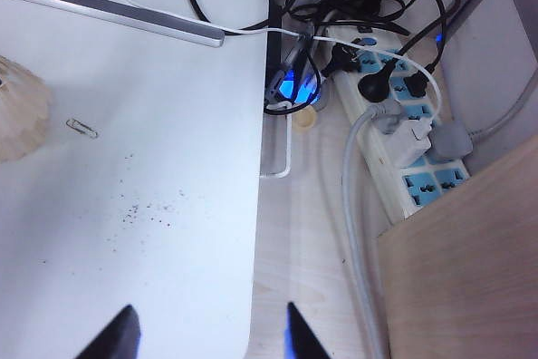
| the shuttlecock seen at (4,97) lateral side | Left |
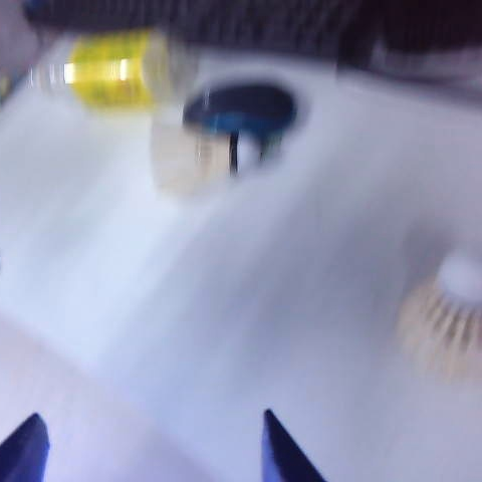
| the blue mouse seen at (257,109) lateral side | Right |
